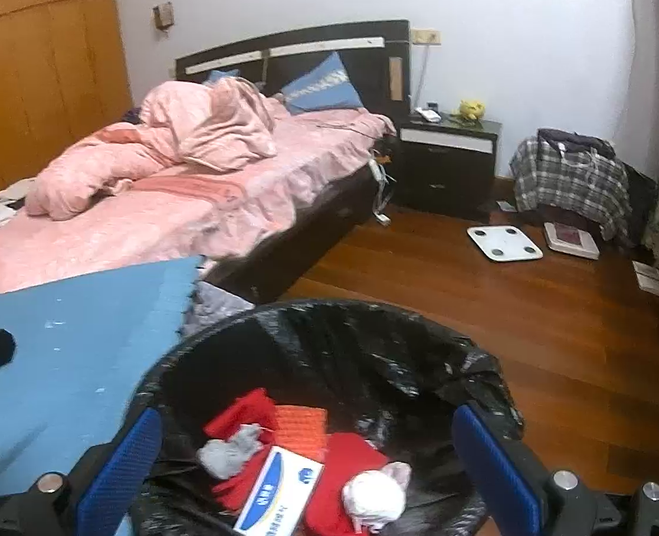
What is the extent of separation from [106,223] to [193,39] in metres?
2.368

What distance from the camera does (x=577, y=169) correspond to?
1.399m

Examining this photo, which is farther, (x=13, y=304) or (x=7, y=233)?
(x=7, y=233)

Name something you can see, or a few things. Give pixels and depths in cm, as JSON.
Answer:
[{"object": "white wad", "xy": [374, 496], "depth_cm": 27.9}, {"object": "wooden floor", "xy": [572, 348], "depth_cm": 97.9}, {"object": "crumpled grey scrap", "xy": [230, 454], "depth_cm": 33.6}]

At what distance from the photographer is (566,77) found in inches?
55.16

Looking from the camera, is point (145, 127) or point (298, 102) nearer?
point (145, 127)

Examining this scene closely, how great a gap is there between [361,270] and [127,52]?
3.388 m

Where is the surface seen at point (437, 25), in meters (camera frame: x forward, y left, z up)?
(1.617, -0.611, 1.354)

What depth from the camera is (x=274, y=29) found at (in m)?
2.075

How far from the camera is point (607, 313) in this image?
1.088 meters

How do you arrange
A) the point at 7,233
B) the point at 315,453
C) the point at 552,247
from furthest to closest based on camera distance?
the point at 552,247 > the point at 7,233 > the point at 315,453

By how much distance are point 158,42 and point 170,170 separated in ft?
7.608

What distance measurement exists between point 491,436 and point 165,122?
148.8 centimetres

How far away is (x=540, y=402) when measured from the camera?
2.724 ft

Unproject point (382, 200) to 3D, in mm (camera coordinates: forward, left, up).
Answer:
(1820, -268, 346)

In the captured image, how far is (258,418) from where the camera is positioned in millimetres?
364

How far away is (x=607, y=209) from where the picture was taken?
1.396 metres

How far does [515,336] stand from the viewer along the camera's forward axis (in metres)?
1.057
